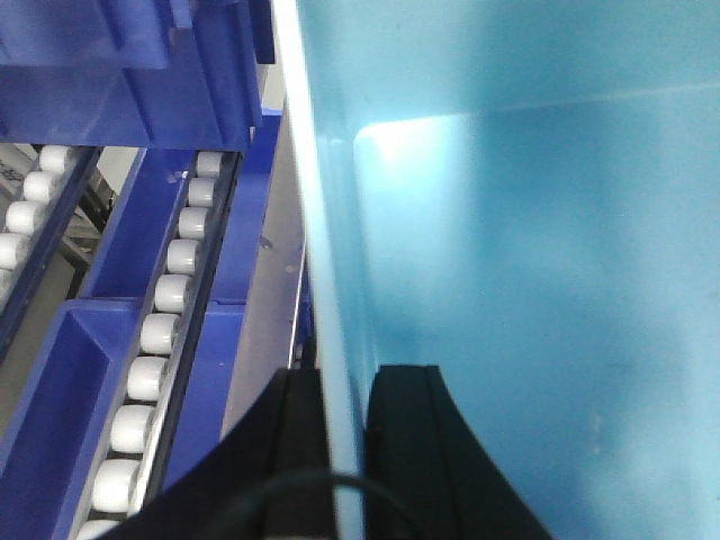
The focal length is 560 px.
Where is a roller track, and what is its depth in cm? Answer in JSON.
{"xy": [158, 326], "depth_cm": 41.4}
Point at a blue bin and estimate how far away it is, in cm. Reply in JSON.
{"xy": [529, 249], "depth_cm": 19.3}
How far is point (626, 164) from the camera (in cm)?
19.5
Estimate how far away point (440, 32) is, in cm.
17.6
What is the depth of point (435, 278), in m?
0.20
